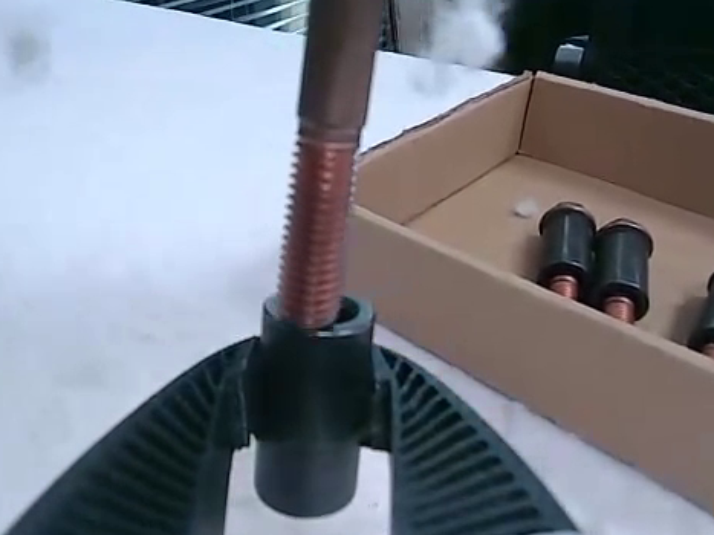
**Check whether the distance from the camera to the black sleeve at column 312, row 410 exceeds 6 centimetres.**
yes

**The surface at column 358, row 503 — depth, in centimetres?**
19.3 centimetres

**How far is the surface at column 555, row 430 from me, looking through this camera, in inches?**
8.4 inches

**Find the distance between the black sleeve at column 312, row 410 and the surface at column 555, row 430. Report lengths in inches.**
4.9 inches

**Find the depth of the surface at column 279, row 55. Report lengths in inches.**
20.6 inches

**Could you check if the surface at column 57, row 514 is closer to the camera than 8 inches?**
yes

